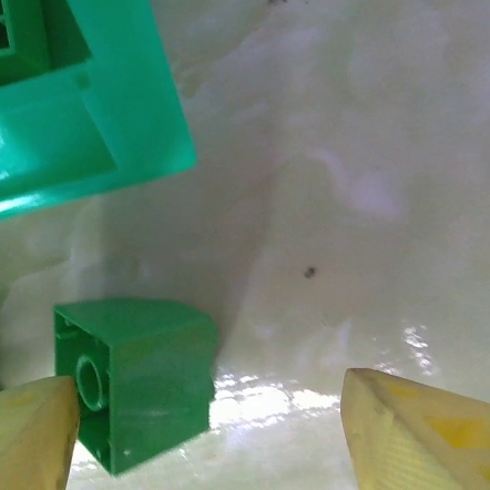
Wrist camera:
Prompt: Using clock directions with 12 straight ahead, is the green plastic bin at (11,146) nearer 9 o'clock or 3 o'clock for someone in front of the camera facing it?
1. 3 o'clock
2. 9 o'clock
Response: 1

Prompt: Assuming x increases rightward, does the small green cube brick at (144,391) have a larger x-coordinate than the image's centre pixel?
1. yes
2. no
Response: 2

